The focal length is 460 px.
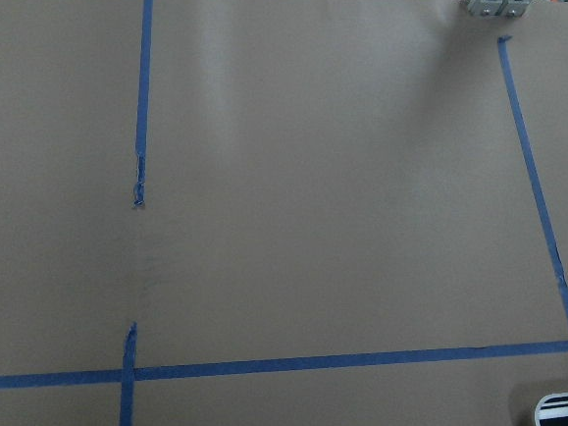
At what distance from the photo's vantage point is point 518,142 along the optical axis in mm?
477

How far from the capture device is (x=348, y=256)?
0.423 m

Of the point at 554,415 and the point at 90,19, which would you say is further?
the point at 90,19

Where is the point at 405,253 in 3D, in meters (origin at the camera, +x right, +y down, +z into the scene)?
(0.115, 0.038, 0.428)

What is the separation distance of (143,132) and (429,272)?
12.00 inches

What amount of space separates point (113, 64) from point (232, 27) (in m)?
0.130

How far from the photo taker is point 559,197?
1.508ft

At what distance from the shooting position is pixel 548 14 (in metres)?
0.538

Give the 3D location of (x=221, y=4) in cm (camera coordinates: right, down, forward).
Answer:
(-6.9, -23.1, 50.5)

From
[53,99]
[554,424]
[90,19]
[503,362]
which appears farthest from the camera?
[90,19]

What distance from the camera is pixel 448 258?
43.0 centimetres

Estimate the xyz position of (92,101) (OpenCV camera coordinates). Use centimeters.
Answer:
(-18.9, -11.0, 45.5)

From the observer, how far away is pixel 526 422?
386 millimetres

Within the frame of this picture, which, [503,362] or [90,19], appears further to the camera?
[90,19]

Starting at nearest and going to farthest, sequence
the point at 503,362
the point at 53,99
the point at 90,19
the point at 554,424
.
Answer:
1. the point at 554,424
2. the point at 503,362
3. the point at 53,99
4. the point at 90,19

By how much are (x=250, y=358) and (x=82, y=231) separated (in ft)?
0.614

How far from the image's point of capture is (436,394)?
1.276 ft

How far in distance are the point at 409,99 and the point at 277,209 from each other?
0.625 feet

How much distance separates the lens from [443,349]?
402 millimetres

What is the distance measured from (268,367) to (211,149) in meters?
0.210

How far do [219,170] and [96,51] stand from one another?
184 mm

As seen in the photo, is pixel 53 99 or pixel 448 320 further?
pixel 53 99

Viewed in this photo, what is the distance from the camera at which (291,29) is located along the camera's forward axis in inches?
19.74
